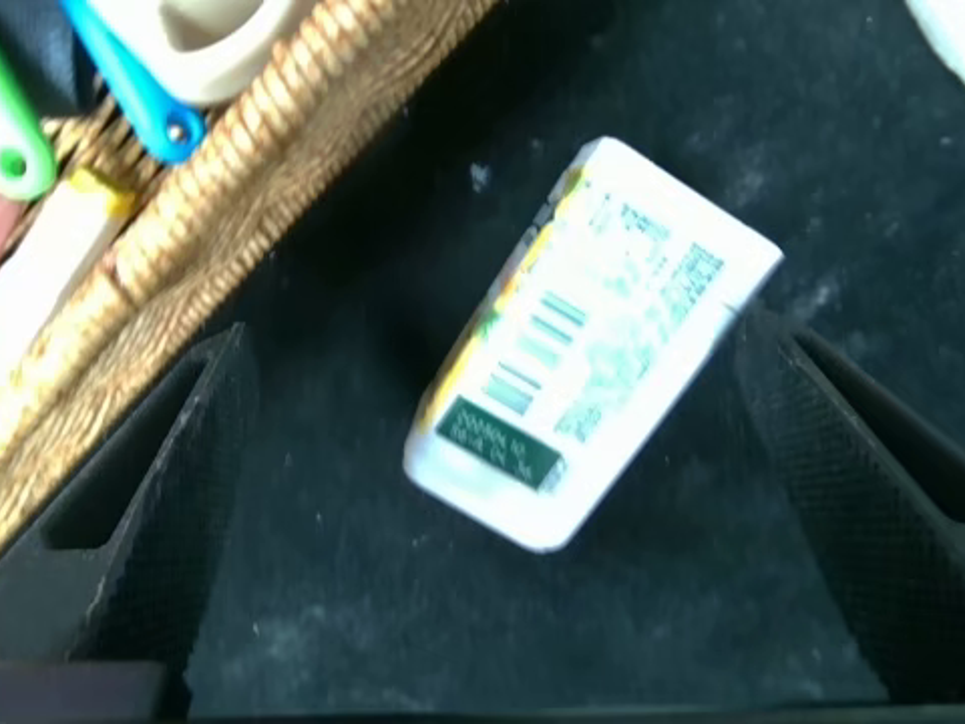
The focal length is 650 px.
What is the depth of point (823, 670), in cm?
18.2
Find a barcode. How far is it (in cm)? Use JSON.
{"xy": [533, 352], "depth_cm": 12.8}
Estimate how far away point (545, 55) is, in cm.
15.1
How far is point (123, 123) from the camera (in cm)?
15.1
